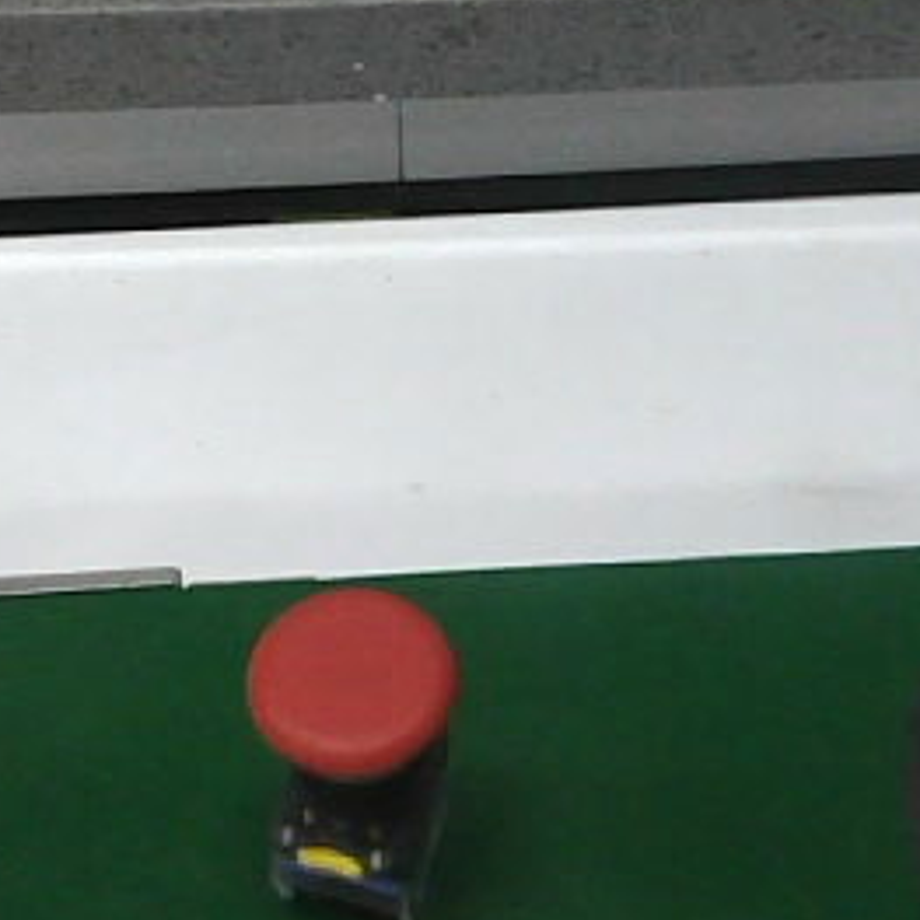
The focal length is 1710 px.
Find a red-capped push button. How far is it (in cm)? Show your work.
Location: (358, 673)
Edge pixels: (250, 683), (456, 683)
Span in pixels = 456 - 250 = 206 px
Actual span ≈ 3.8 cm
Depth = focal length × actual span / span in pixels = 1710 × 3.8 / 206 = 31.5 cm
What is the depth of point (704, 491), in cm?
51.1
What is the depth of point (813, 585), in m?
0.41
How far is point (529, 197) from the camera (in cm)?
59.7
